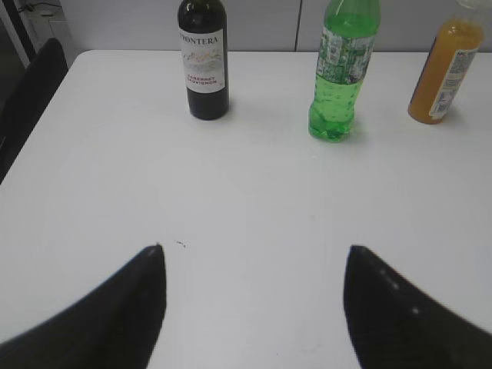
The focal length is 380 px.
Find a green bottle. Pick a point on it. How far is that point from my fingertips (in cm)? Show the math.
Where the fingertips would meet: pixel (254, 276), depth ≈ 12.0 cm
Green bottle: pixel (350, 27), depth ≈ 40.1 cm
Forward = object depth - fingertip depth = 40.1 - 12.0 = 28.1 cm
Right of the fingertips ≈ 10.6 cm
Down from the fingertips ≈ -18.7 cm
Straight-line distance = √(forward² + right² + down²) = √(28.1² + 10.6² + (-18.7)²) = 35.4 cm
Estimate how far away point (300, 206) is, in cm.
43.9
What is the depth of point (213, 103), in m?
0.526
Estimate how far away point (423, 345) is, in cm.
7.1
